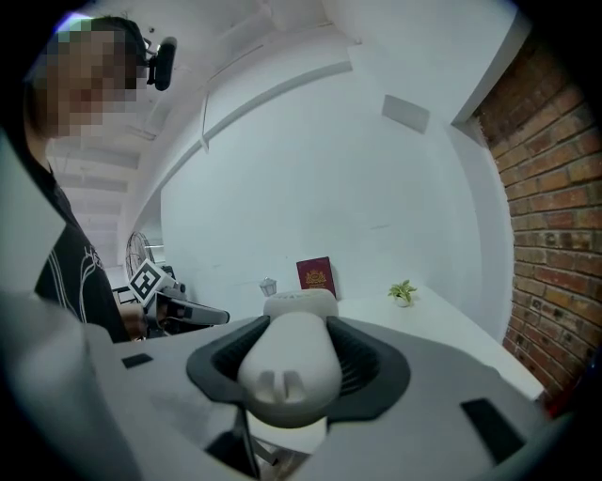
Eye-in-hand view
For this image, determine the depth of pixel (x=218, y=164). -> 34.8 inches
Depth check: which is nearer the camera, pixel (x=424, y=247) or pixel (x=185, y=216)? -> pixel (x=424, y=247)
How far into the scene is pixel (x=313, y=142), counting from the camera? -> 25.8 inches
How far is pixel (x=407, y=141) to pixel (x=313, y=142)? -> 18.6 inches
